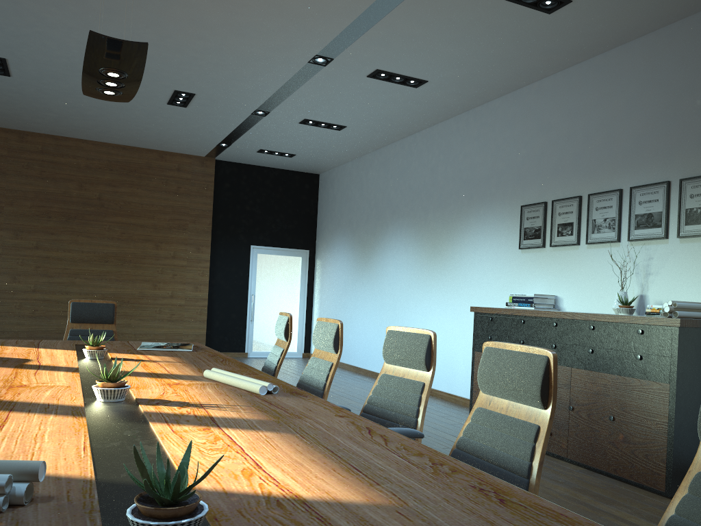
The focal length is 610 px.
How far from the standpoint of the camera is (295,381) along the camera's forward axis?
8788 millimetres

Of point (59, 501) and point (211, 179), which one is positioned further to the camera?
point (211, 179)

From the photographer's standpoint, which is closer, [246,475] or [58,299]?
[246,475]

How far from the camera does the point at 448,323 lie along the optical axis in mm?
7895

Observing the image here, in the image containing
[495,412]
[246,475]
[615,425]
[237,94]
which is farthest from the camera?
[237,94]

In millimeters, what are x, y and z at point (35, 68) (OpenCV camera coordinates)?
(-3643, -2567, 7008)

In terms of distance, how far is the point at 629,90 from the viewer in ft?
18.0

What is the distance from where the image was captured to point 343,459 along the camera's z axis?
1738 mm

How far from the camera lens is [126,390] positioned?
8.11 ft

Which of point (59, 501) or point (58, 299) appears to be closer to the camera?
point (59, 501)

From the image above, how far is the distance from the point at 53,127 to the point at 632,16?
8403mm

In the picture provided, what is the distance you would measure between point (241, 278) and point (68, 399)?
9.26 meters

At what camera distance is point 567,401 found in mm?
4999

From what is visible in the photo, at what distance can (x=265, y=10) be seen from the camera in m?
5.27

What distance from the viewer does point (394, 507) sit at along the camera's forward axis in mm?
1364

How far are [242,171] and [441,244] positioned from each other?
198 inches

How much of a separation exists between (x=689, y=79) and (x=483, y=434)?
4192 millimetres

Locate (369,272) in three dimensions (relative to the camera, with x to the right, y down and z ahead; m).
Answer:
(0.31, -0.31, 10.03)

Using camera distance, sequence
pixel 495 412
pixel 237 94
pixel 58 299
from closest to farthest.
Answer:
pixel 495 412, pixel 237 94, pixel 58 299

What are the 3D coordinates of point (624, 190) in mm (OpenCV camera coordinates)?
(2479, -913, 5483)

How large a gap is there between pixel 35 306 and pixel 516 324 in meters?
8.06

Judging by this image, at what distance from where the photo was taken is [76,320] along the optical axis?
17.5 ft

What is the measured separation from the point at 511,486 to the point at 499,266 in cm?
567
